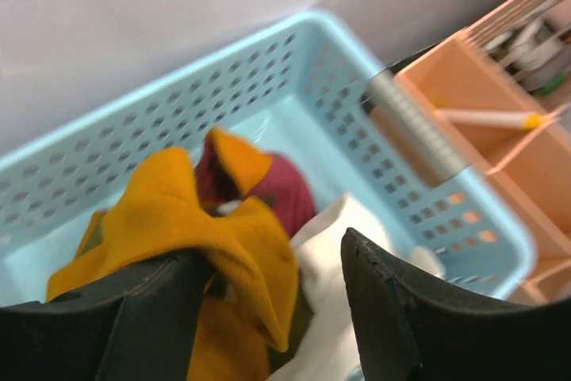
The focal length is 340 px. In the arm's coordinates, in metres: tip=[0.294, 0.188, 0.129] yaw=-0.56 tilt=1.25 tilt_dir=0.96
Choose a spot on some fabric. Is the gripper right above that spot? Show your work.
Fabric: at (239, 172)
Where the gripper would land: (273, 234)
Gap right in the image ≈ -0.015 m
Gap up in the image ≈ 0.045 m
Image right, in the arm's axes = (cos(yaw), sin(yaw)) = (cos(-0.56), sin(-0.56)) = (0.847, -0.531)
Image up, in the arm's axes = (-sin(yaw), cos(yaw)) = (0.531, 0.847)
Move = gap right * image right + gap up * image up = -0.015 * (0.847, -0.531) + 0.045 * (0.531, 0.847) = (0.011, 0.046) m
Target = tip + move = (0.294, 0.188) + (0.011, 0.046) = (0.305, 0.234) m
Distance to move = sqrt(0.011^2 + 0.046^2) = 0.047 m
Lined up (within 0.02 m)? 0.047 >= 0.02, so no
